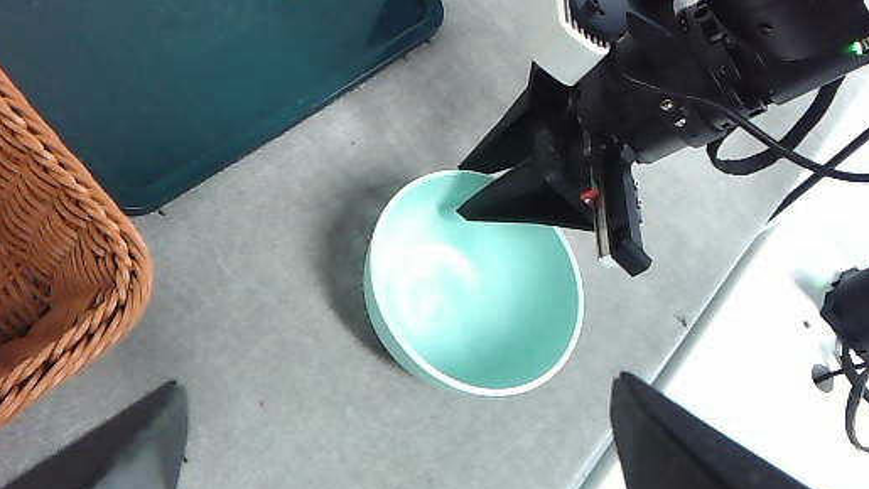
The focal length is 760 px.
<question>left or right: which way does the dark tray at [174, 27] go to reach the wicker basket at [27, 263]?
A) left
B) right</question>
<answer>A</answer>
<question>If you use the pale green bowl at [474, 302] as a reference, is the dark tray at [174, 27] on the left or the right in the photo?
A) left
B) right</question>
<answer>A</answer>
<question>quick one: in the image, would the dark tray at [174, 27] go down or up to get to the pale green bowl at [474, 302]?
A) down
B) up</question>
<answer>A</answer>
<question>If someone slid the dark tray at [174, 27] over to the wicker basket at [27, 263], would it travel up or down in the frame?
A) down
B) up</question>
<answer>A</answer>
